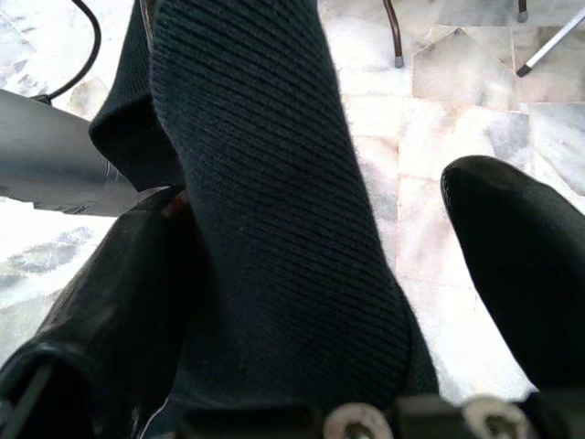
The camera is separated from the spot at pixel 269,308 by 0.06 m.
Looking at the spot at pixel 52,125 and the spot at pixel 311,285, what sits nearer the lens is the spot at pixel 311,285.
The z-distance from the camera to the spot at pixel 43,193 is 0.25 m.
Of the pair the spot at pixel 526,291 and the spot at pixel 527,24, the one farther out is the spot at pixel 527,24.
